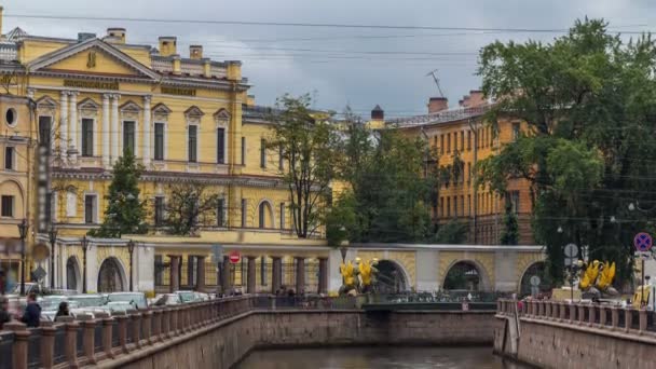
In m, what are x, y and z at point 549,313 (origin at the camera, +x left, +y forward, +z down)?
(-7.84, 78.31, 4.56)

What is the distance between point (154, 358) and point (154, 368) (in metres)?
0.32

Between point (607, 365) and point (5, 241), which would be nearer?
point (5, 241)

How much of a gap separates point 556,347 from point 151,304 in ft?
45.6

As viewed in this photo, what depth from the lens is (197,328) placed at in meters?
63.3

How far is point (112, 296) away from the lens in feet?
226

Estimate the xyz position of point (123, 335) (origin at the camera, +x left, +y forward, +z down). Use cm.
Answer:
(420, 4550, 309)

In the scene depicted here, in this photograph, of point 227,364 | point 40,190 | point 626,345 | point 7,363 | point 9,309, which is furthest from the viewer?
point 227,364

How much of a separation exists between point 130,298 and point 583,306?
14189 millimetres

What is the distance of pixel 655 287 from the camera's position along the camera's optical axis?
6506 centimetres

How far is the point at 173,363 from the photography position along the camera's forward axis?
5375cm

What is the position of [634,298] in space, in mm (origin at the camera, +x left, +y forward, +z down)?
(-10671, 77000, 3957)

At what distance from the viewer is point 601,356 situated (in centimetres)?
6103

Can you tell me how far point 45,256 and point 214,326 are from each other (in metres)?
35.6

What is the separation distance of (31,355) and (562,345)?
38887 millimetres

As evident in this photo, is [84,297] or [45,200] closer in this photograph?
[45,200]

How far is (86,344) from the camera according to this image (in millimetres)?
40344

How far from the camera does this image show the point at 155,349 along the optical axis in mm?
49219

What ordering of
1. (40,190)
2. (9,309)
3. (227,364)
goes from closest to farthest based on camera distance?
(40,190)
(9,309)
(227,364)

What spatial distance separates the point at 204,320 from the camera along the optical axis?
223ft

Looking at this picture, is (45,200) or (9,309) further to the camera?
(9,309)

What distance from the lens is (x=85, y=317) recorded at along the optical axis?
41938 millimetres

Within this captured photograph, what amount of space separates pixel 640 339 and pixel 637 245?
9031mm
